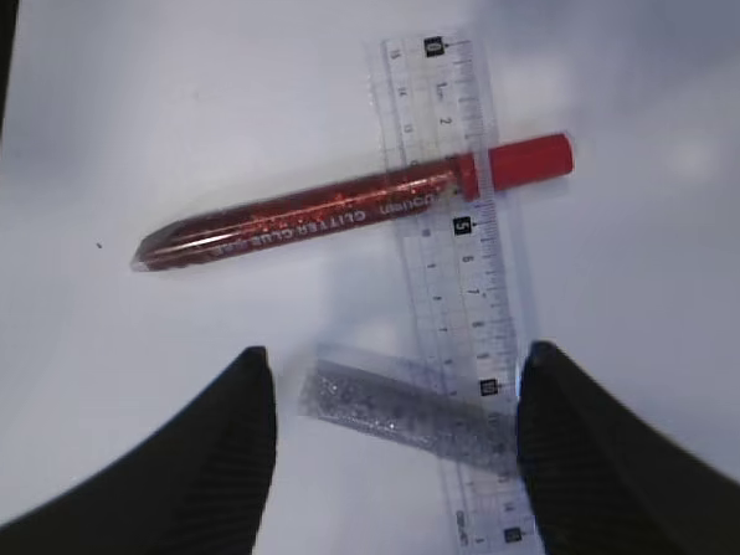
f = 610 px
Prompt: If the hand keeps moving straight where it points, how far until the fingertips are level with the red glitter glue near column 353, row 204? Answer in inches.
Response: 2.6 in

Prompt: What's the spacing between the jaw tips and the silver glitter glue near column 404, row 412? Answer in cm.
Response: 7.7 cm

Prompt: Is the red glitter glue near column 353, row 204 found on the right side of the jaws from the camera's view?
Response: No

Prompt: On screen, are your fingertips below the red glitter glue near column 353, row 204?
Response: Yes

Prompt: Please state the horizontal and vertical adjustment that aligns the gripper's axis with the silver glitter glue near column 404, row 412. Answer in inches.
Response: 0.2 in right, then 2.3 in down

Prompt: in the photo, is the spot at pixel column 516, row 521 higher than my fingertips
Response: No

